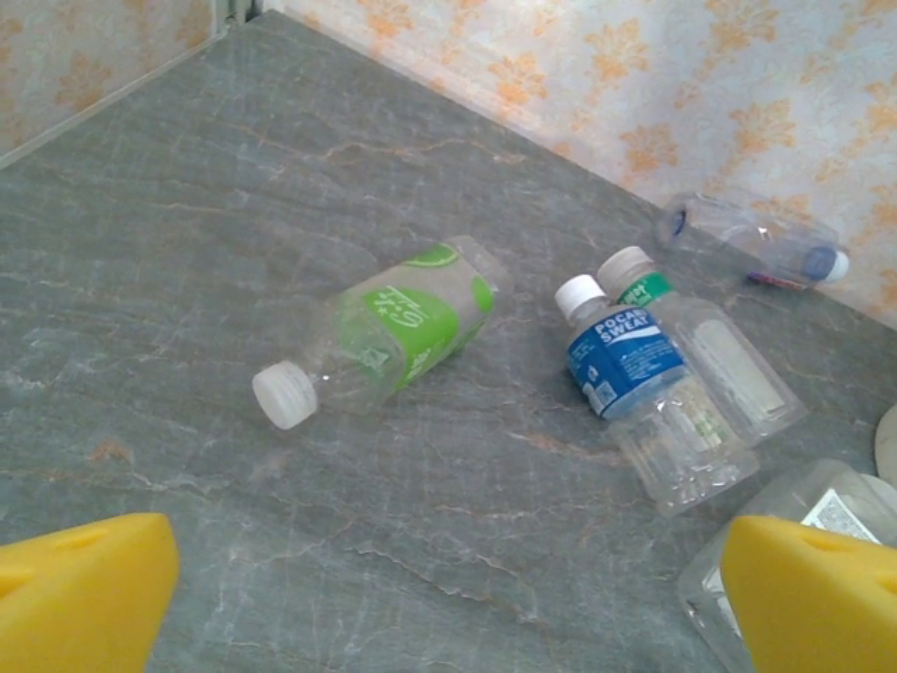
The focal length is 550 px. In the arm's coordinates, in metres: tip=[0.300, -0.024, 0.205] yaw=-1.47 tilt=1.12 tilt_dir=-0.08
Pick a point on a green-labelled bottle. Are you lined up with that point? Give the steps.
Green-labelled bottle: at (400, 325)
Spot straight below the gripper: (305, 665)
Gap right in the picture ≈ 0.021 m
Gap up in the picture ≈ 0.151 m
Picture right, in the arm's axes = (cos(yaw), sin(yaw)) = (cos(-1.47), sin(-1.47)) = (0.101, -0.995)
Picture up, in the arm's axes = (-sin(yaw), cos(yaw)) = (0.995, 0.101)
Move = gap right * picture right + gap up * picture up = 0.021 * (0.101, -0.995) + 0.151 * (0.995, 0.101) = (0.152, -0.006) m
Goal = tip + move = (0.300, -0.024) + (0.152, -0.006) = (0.452, -0.030) m
Length of the move = sqrt(0.152^2 + (-0.006)^2) = 0.152 m
Lined up (within 0.02 m)? 0.152 >= 0.02, so no
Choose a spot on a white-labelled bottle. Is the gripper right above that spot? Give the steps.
White-labelled bottle: at (841, 515)
Spot straight below the gripper: (305, 665)
Gap right in the picture ≈ 0.289 m
Gap up in the picture ≈ 0.077 m
Picture right, in the arm's axes = (cos(yaw), sin(yaw)) = (cos(-1.47), sin(-1.47)) = (0.101, -0.995)
Picture up, in the arm's axes = (-sin(yaw), cos(yaw)) = (0.995, 0.101)
Move = gap right * picture right + gap up * picture up = 0.289 * (0.101, -0.995) + 0.077 * (0.995, 0.101) = (0.106, -0.280) m
Goal = tip + move = (0.300, -0.024) + (0.106, -0.280) = (0.406, -0.304) m
Length of the move = sqrt(0.106^2 + (-0.280)^2) = 0.299 m
Lined up (within 0.02 m)? 0.299 >= 0.02, so no
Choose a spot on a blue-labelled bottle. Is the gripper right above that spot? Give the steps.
Blue-labelled bottle: at (628, 368)
Spot straight below the gripper: (305, 665)
Gap right in the picture ≈ 0.160 m
Gap up in the picture ≈ 0.153 m
Picture right, in the arm's axes = (cos(yaw), sin(yaw)) = (cos(-1.47), sin(-1.47)) = (0.101, -0.995)
Picture up, in the arm's axes = (-sin(yaw), cos(yaw)) = (0.995, 0.101)
Move = gap right * picture right + gap up * picture up = 0.160 * (0.101, -0.995) + 0.153 * (0.995, 0.101) = (0.168, -0.144) m
Goal = tip + move = (0.300, -0.024) + (0.168, -0.144) = (0.468, -0.168) m
Length of the move = sqrt(0.168^2 + (-0.144)^2) = 0.221 m
Lined up (within 0.02 m)? 0.221 >= 0.02, so no
